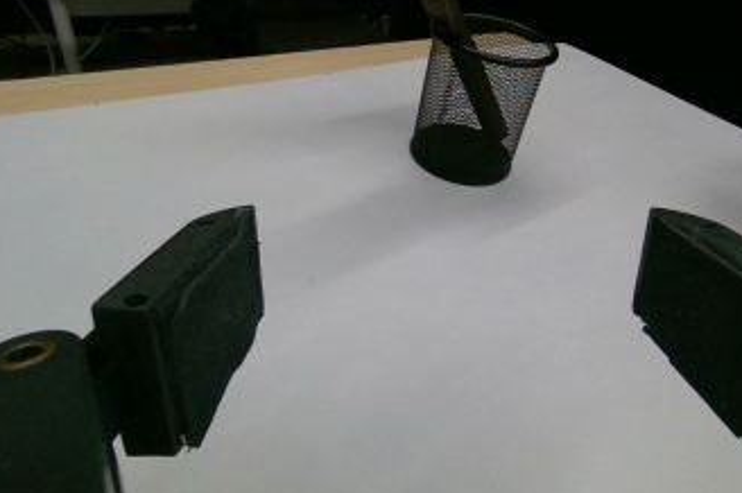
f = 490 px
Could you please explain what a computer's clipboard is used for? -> It temporarily holds copied or cut content so that it can be pasted elsewhere.
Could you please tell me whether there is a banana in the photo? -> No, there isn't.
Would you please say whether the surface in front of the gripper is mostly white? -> Yes, it is.
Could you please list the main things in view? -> Mesh holder, long thin object, table, gripper fingers
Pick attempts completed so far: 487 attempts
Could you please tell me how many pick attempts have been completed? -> So far, 487 attempts have been completed.
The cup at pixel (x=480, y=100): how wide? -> 7.4 cm
